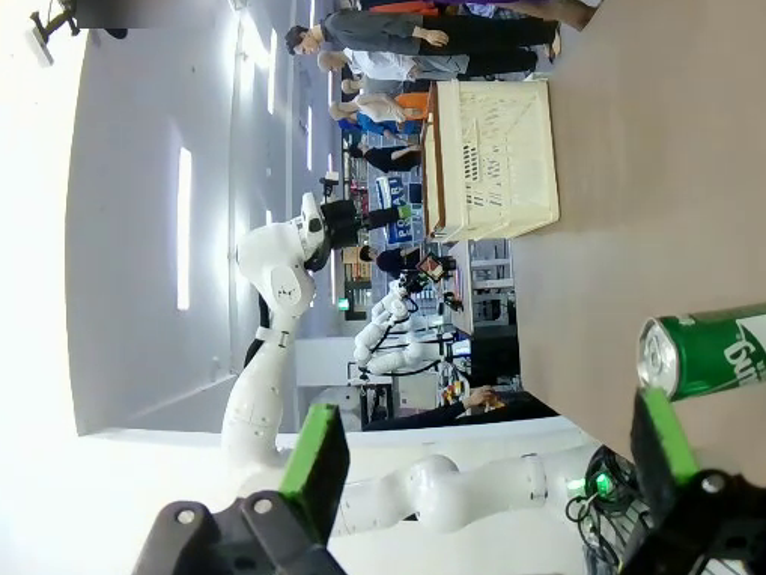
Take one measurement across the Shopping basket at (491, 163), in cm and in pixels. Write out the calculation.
Actual span ≈ 25.2 cm
Opposite edges: (486, 81), (493, 238)
Span in the image = √((493 − 486)² + (238 − 81)²) = 157 px
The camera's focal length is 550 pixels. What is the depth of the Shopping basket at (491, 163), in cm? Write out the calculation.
Depth = focal length × actual span / span in the image = 550 × 25.2 / 157 = 88.3 cm
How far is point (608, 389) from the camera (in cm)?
75.4
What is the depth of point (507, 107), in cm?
84.5
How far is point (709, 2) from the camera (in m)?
0.42
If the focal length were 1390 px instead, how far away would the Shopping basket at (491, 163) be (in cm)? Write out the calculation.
Depth = focal length × actual span / span in the image = 1390 × 25.2 / 157 = 223.1 cm
